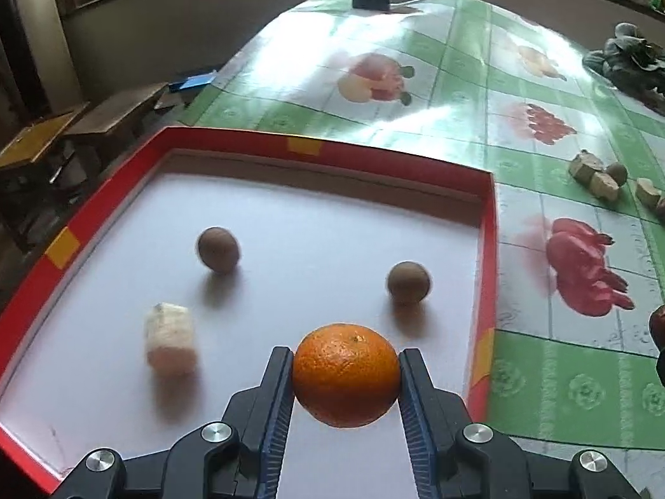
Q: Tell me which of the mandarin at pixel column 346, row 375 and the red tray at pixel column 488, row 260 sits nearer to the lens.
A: mandarin
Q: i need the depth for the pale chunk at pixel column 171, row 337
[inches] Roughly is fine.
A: 6
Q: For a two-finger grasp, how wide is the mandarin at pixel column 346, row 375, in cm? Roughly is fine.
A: 3
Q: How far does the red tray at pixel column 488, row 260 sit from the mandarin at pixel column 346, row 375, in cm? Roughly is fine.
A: 13
